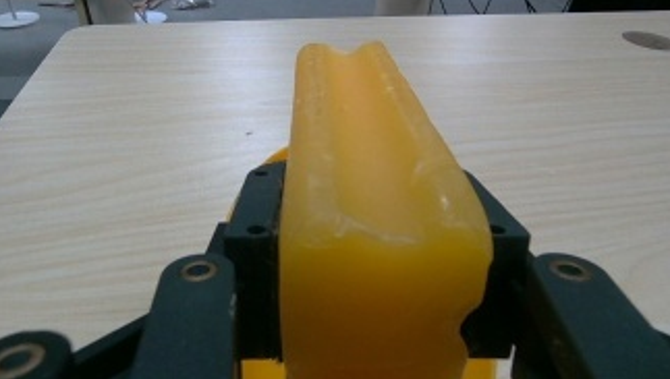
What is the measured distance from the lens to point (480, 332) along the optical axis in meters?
0.080

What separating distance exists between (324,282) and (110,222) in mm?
190

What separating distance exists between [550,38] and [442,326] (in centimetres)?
47.6

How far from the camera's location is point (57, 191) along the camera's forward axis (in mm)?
234

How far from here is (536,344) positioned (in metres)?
0.070

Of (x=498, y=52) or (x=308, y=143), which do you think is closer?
(x=308, y=143)

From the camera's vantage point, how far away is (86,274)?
0.640 ft

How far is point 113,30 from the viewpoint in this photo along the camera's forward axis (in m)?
0.404

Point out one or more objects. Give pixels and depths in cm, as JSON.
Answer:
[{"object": "block", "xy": [368, 135], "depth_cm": 9.1}]

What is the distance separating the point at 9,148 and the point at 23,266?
103 millimetres

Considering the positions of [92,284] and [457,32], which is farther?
[457,32]

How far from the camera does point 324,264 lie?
0.065 meters

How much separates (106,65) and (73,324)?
24.4 cm

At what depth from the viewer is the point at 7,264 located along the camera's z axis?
0.643ft

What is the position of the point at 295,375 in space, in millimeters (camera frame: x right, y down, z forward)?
(-7, 31, 76)

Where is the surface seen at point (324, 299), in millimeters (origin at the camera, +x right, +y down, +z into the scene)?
(-2, 16, 67)

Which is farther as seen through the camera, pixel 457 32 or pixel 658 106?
pixel 457 32

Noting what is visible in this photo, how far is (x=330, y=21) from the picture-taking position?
45.4 cm
